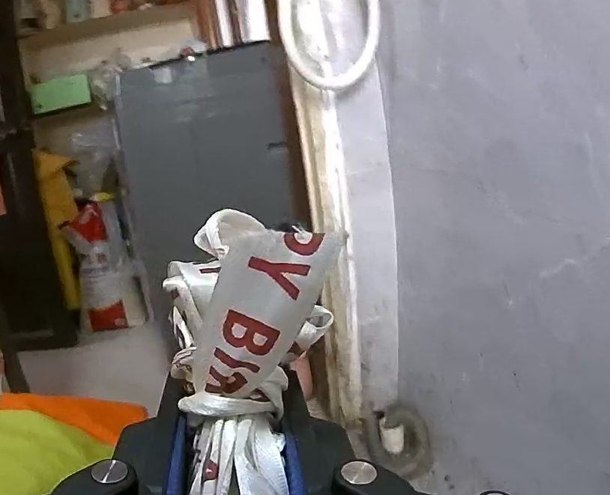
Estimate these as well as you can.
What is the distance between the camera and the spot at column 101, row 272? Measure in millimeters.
The spot at column 101, row 272 sits about 1537 mm away.
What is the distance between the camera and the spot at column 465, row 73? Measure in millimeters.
The spot at column 465, row 73 sits about 575 mm away.
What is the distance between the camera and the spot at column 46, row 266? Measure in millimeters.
The spot at column 46, row 266 sits about 1405 mm away.
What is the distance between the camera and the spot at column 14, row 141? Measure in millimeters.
The spot at column 14, row 141 sits about 1281 mm away.
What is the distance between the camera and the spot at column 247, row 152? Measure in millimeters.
The spot at column 247, row 152 sits about 1136 mm away.
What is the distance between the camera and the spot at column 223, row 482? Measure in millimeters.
The spot at column 223, row 482 sits about 80 mm away.
